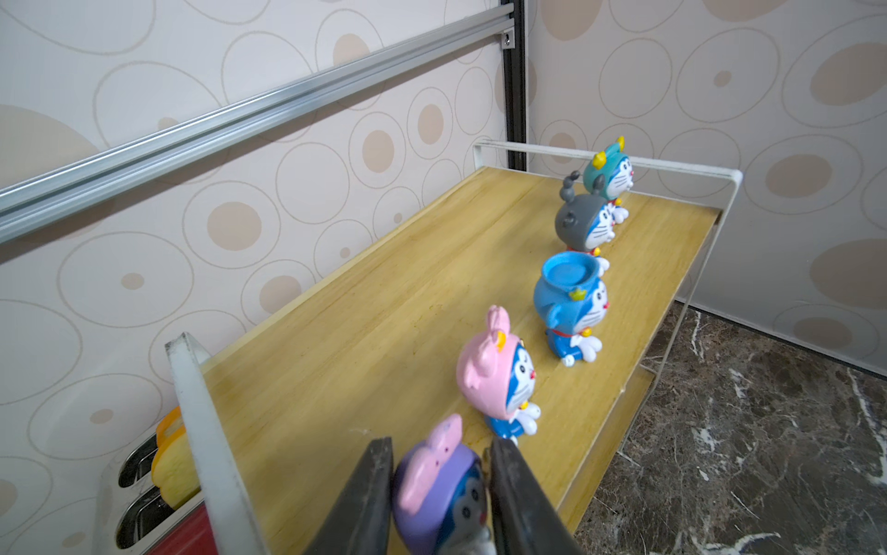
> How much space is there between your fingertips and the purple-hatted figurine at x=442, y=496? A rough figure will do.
2 centimeters
